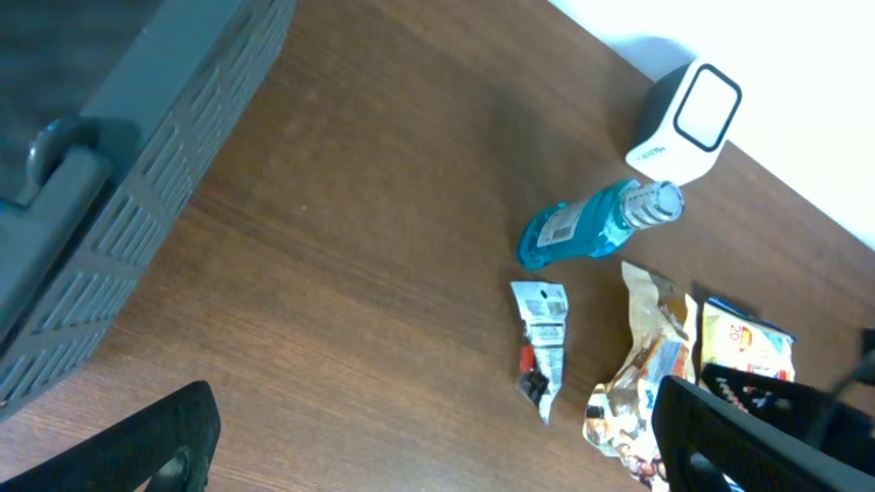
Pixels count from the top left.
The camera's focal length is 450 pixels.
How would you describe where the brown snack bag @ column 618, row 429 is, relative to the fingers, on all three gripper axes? 0.181 metres right, 0.289 metres down and 0.247 metres forward from the fingertips.
